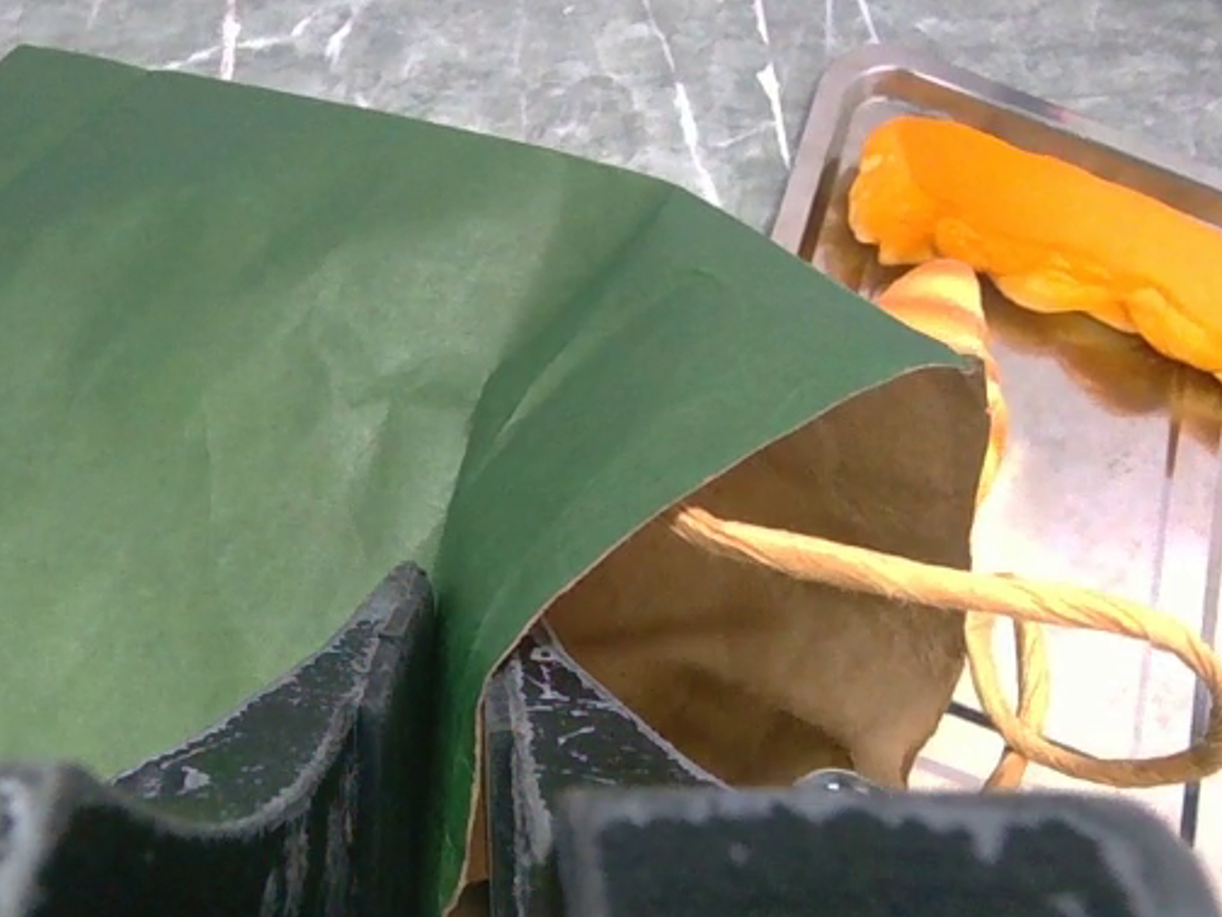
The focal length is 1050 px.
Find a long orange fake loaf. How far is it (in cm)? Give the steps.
Pixel: (1121, 263)
Edge pixels: (1115, 329), (1163, 202)
Size in pixels = sqrt((1163 - 1115)^2 + (329 - 202)^2) = 136 px
Physical size ≈ 5.1 cm
Distance = focal length * physical size / size in pixels = 1050 * 5.1 / 136 = 39.4 cm
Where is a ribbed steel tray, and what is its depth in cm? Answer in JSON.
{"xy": [1174, 508], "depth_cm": 38.6}
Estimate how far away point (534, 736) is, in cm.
8.5
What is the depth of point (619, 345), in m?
0.161
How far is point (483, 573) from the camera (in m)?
0.128
